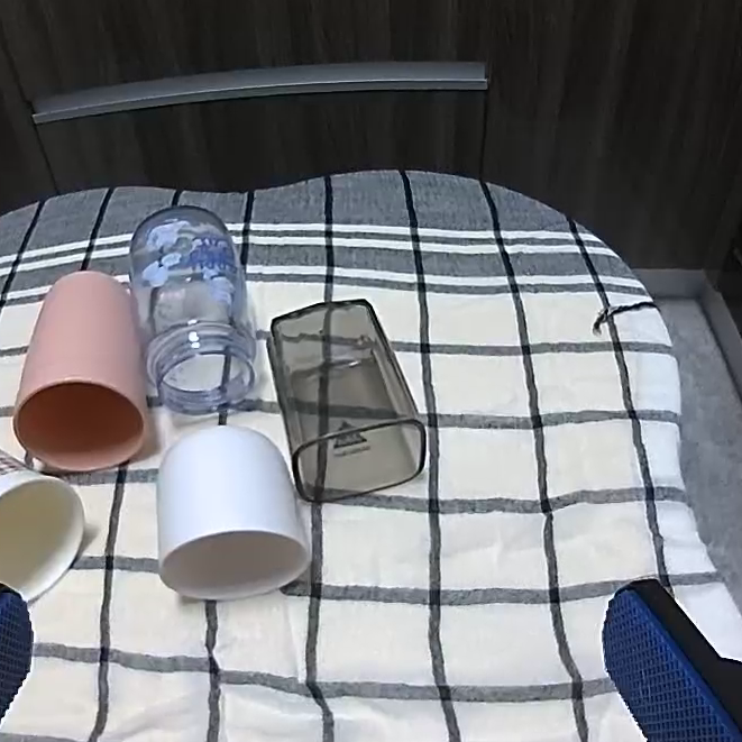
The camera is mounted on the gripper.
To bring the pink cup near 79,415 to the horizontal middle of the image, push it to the right.
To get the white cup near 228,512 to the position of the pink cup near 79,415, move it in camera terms 4.0 in to the left, 1.5 in up and 3.9 in forward.
